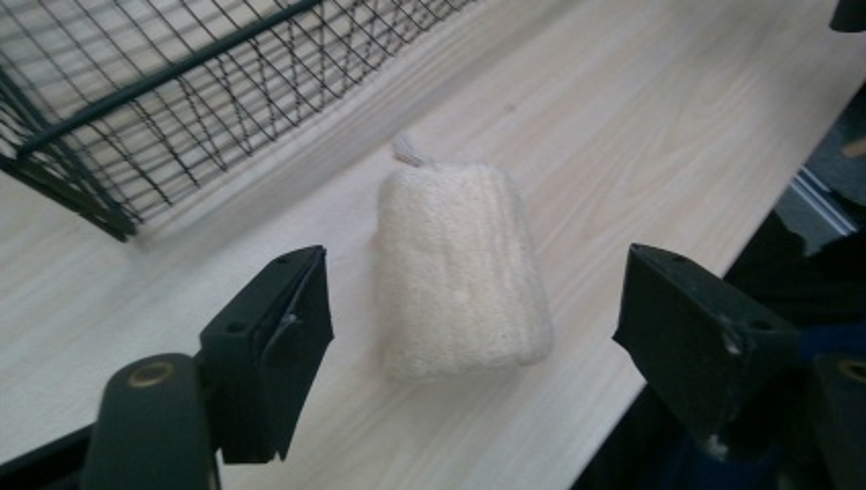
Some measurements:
To pick up the loofah, how wide is it across, in inches? Leave out the unit.
Answer:
2.4
Give me the depth of the loofah. Use inches. Leave out the unit.
Answer:
6.0
